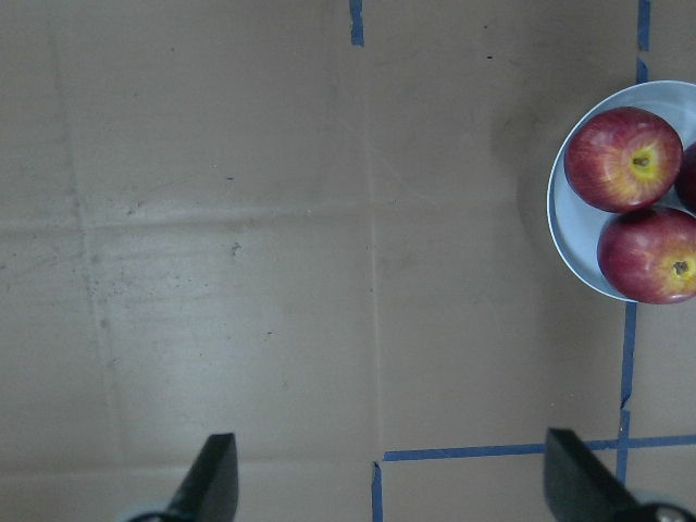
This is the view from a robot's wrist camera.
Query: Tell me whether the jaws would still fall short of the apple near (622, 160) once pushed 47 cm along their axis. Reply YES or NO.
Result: NO
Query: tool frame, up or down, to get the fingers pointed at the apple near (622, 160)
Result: Up
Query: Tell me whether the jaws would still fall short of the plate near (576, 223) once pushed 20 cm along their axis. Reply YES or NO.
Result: YES
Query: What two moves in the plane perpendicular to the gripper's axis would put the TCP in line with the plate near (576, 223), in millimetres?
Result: Right: 180 mm, up: 63 mm
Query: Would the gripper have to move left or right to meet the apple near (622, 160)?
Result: Right
